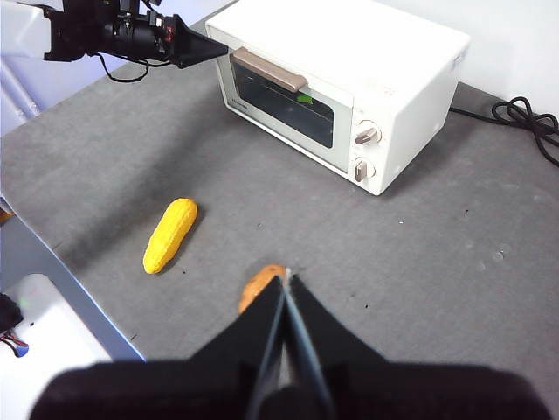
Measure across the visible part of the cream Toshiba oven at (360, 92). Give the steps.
Physical size ≈ 42.4 cm
Edges: (208, 36), (444, 123)
Size in pixels = √((444 - 208)² + (123 - 36)²) = 252 px
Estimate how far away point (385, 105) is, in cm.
50.4
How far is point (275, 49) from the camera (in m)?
0.58
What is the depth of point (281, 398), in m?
0.12
